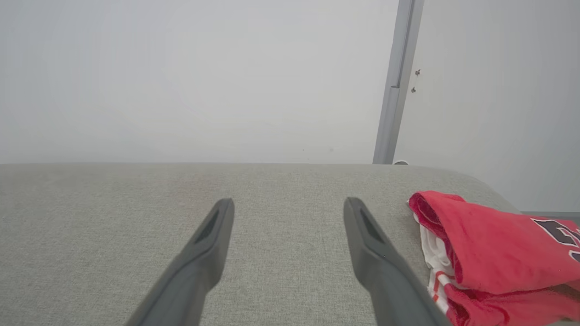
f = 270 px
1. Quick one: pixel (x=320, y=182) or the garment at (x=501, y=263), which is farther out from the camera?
pixel (x=320, y=182)
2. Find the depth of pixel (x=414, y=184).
16.4 in
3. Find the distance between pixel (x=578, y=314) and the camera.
8.7 in
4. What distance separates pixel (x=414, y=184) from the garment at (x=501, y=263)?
8.1 in
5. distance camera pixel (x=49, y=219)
12.2 in
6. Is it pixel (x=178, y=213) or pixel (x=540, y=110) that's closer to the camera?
pixel (x=178, y=213)
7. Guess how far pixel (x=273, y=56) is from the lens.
21.7 in
